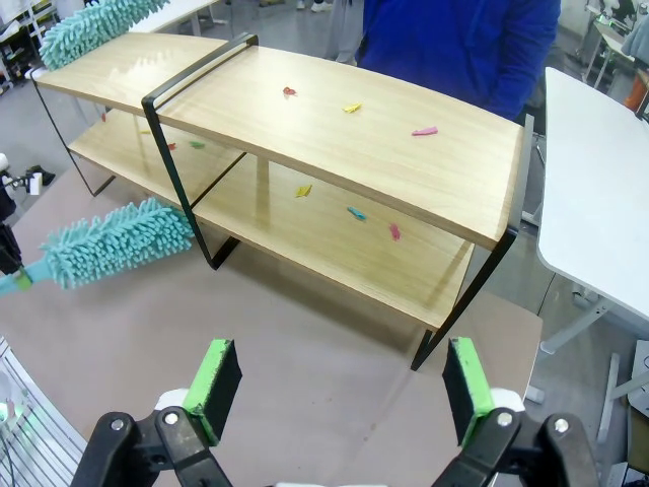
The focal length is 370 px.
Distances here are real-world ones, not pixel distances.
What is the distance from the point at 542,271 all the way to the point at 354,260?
147.8 centimetres

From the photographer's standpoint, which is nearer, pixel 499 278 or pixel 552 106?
pixel 552 106

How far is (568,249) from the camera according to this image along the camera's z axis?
68.5 cm

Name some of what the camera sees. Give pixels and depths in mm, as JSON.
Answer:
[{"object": "shelves", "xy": [406, 152], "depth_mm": 336}]

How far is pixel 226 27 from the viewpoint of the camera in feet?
10.293

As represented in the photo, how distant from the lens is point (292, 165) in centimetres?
33.8

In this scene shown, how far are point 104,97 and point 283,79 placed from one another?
257mm

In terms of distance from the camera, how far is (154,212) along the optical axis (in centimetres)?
56.8

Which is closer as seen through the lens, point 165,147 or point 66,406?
point 165,147

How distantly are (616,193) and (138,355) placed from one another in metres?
1.226

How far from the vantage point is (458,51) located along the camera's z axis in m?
0.595

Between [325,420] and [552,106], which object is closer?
[325,420]

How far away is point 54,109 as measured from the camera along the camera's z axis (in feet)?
7.755

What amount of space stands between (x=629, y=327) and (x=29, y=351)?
7.571ft

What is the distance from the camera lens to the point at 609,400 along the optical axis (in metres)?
1.160

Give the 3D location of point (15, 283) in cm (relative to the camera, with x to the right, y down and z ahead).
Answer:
(-50.0, 5.3, 43.8)

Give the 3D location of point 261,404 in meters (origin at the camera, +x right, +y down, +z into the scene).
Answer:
(-0.097, 0.234, 0.521)

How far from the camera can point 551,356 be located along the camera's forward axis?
132.6cm
